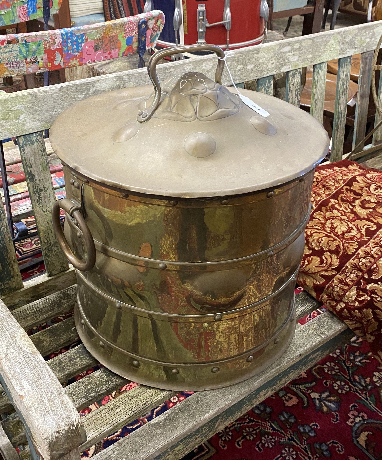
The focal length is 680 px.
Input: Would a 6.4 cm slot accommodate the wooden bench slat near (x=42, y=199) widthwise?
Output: Yes
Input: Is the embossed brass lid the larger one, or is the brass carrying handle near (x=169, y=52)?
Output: The embossed brass lid
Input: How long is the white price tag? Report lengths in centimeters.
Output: 5.7 cm
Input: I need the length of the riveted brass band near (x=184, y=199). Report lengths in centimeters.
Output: 33.1 cm
